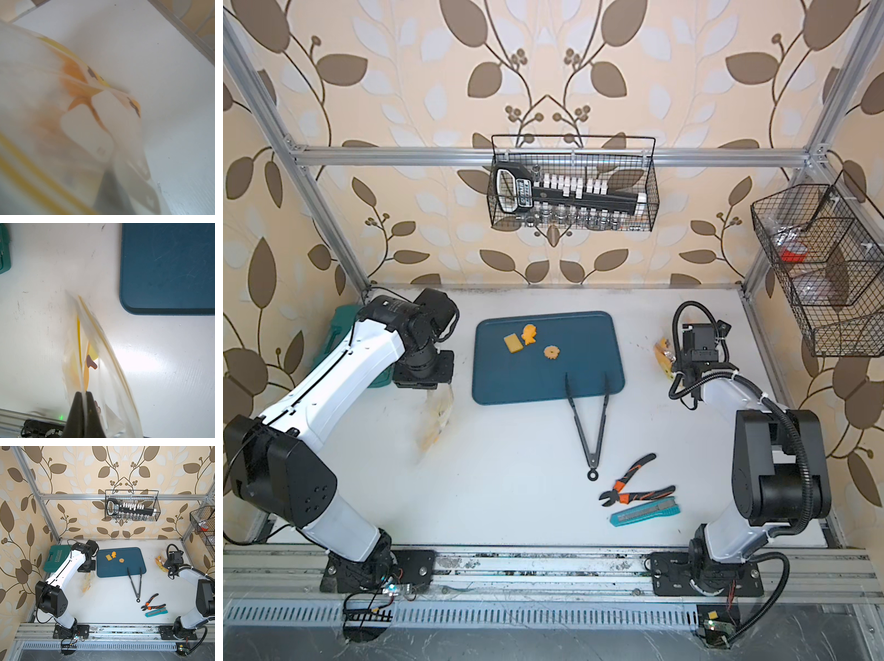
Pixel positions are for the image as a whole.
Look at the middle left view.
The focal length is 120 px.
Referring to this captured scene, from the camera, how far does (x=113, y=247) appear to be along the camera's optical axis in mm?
210

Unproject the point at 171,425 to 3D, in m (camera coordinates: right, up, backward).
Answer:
(0.151, -0.216, -0.328)

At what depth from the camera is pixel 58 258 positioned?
0.207 metres

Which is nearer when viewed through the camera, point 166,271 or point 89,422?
point 89,422

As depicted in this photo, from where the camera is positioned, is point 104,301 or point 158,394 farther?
point 158,394

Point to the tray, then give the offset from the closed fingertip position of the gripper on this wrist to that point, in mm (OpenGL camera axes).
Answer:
[182,278], offset (140, 131, -136)

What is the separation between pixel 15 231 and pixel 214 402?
517mm

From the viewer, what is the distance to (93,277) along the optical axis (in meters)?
0.221

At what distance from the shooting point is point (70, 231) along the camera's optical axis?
198mm

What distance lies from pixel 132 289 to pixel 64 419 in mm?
351

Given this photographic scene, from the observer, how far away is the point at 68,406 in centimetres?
30.2

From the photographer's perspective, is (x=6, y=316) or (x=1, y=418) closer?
(x=6, y=316)

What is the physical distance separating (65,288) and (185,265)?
0.208 m

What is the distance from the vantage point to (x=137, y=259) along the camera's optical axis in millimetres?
215

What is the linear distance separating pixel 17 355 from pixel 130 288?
11.38 inches

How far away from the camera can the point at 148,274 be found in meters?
0.223

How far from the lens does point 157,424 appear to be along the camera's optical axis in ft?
1.071

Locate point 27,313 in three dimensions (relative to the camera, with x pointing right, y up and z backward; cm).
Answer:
(-17.2, 3.4, -23.0)

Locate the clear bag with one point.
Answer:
(91,344)
